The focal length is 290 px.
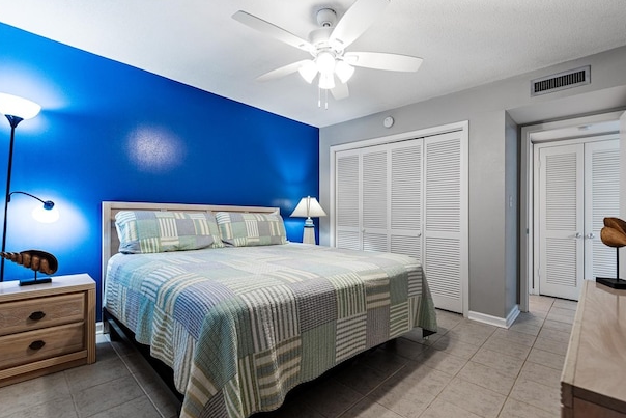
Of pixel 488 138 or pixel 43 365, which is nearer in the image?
pixel 43 365

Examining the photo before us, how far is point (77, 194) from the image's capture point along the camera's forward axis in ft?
8.31

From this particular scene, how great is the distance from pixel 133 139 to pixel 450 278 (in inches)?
144

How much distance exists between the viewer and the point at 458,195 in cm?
318

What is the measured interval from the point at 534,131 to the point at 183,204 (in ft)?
12.9

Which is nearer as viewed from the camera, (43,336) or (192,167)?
(43,336)

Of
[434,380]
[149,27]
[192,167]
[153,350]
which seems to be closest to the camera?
[153,350]

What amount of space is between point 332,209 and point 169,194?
233cm

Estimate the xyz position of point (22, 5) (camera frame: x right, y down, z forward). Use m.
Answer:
(-1.99, -1.39, 2.04)

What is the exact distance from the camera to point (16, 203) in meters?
2.27

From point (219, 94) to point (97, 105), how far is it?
4.02 ft

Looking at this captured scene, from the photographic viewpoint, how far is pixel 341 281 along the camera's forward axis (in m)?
1.66

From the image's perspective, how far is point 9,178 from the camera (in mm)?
2187

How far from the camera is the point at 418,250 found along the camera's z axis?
3535mm

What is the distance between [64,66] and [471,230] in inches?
161

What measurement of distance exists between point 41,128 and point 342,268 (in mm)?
2644

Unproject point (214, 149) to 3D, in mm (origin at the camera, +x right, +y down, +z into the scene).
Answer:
(-1163, -697, 3450)

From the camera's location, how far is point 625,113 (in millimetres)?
2419

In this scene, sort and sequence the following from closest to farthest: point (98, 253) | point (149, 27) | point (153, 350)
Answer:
point (153, 350)
point (149, 27)
point (98, 253)

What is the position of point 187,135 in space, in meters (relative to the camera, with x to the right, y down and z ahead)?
(-1.38, -0.81, 3.23)

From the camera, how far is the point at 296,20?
207 centimetres

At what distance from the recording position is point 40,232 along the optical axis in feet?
7.78

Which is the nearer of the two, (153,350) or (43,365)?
(153,350)
